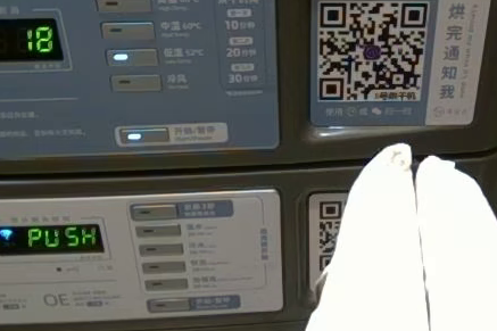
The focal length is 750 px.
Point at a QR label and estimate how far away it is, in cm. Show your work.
Pixel: (372, 31)
Edges: (317, 50), (425, 50)
Size in pixels = 425 − 317 = 108 px
True size ≈ 6.1 cm
Distance from the camera = focal length × true size ÷ size in pixels = 750 × 6.1 ÷ 108 = 42.4 cm
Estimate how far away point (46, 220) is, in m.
0.455
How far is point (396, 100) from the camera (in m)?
0.440
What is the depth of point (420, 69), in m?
0.430
